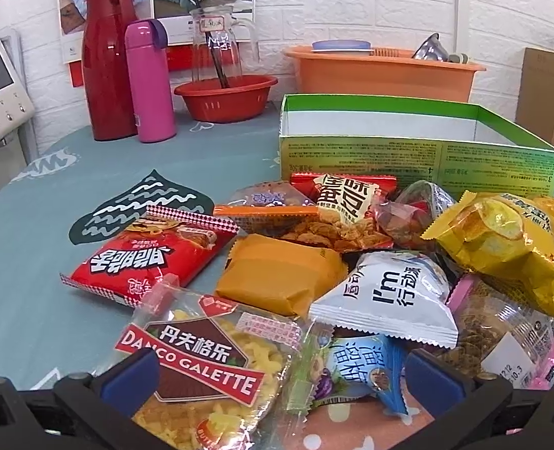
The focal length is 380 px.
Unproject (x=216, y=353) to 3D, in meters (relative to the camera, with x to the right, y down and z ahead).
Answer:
(-0.029, 0.061, 0.171)

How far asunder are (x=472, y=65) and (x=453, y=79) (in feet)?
0.144

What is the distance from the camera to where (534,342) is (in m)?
0.153

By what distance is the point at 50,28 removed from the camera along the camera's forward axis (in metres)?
0.614

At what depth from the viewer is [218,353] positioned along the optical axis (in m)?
0.171

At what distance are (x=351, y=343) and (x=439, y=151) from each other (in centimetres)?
19.7

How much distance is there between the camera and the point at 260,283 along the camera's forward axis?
0.218 m

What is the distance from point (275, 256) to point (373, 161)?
0.131m

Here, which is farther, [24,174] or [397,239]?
[24,174]

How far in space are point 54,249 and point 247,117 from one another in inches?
16.12

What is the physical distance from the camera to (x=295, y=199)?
0.871 ft

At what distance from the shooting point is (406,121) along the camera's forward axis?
485 millimetres

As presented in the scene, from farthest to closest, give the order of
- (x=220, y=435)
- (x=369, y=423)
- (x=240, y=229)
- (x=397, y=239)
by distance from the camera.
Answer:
(x=240, y=229), (x=397, y=239), (x=369, y=423), (x=220, y=435)

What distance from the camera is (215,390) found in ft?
0.516

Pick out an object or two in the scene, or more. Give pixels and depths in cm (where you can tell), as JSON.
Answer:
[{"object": "red flask", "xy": [106, 63], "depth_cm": 56.1}, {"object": "open green box", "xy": [416, 155], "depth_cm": 30.0}, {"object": "small blue packet", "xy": [363, 373], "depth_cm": 16.4}, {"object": "clear Danco Galette packet", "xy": [203, 368]}, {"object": "red bowl", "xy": [223, 91], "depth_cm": 57.6}]

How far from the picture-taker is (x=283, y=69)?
0.737 meters

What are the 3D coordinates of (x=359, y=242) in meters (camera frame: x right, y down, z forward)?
(0.056, 0.011, 0.254)

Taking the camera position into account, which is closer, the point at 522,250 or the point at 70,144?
the point at 522,250
